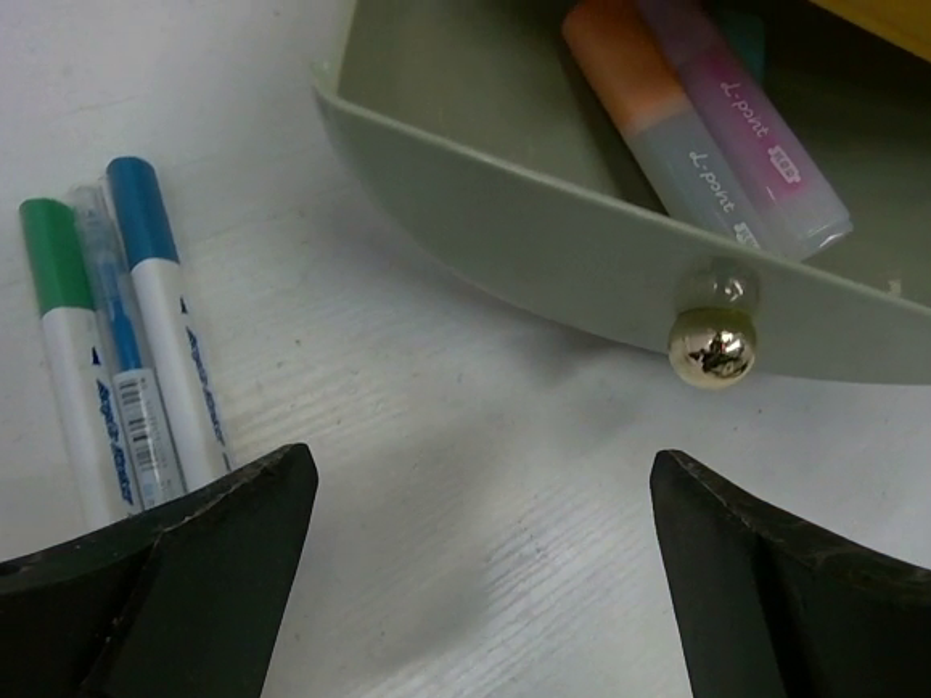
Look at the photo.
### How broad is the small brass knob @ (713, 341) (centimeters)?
2.1 centimeters

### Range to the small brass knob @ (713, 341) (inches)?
6.4 inches

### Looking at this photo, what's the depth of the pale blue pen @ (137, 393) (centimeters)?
16.7 centimeters

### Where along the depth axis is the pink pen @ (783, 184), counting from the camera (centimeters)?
19.0 centimeters

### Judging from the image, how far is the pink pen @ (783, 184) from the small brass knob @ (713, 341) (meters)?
0.065 meters

